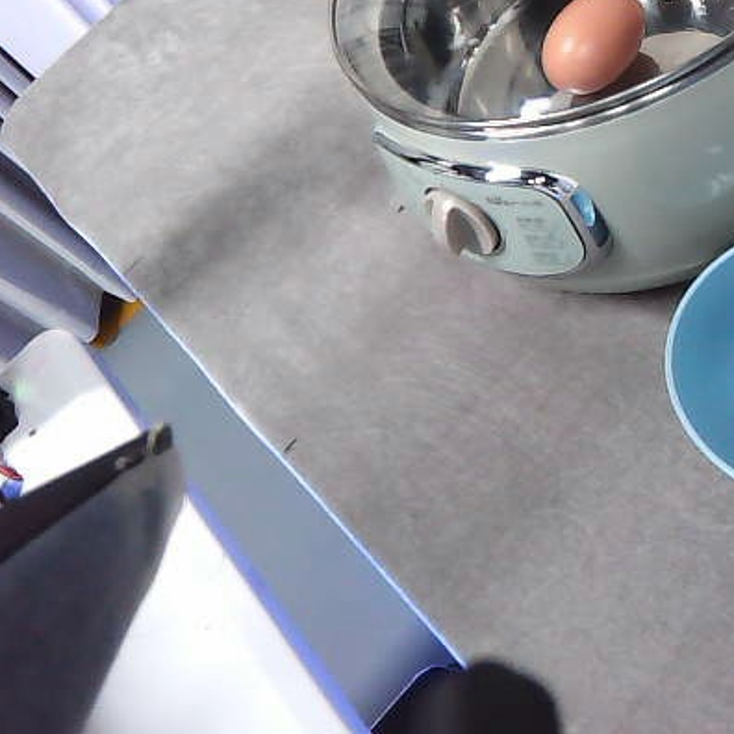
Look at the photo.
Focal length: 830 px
- wrist-cam vertical offset from the tool axis to the brown egg at column 595, row 37 (cm): 3.9 up
